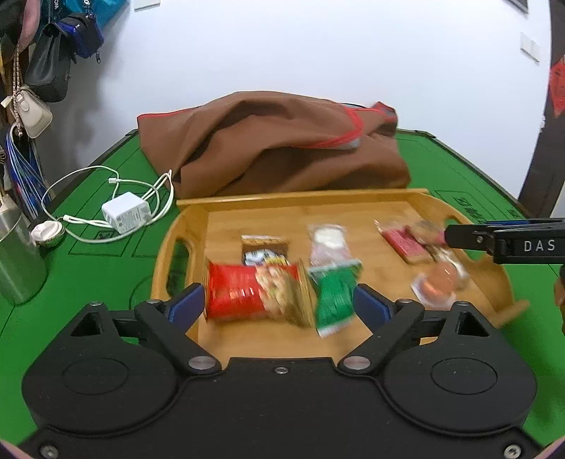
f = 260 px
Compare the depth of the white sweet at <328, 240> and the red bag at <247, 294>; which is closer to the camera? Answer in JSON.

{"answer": "red bag"}

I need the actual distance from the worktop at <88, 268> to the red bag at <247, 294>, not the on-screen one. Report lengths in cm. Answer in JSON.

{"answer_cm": 22.1}

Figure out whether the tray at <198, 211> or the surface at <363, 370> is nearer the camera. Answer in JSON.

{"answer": "surface at <363, 370>"}

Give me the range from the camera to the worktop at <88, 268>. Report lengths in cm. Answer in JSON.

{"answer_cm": 25.8}

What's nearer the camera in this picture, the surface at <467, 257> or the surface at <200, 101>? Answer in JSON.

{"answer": "surface at <467, 257>"}

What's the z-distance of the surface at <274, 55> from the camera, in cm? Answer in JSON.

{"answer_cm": 64.8}

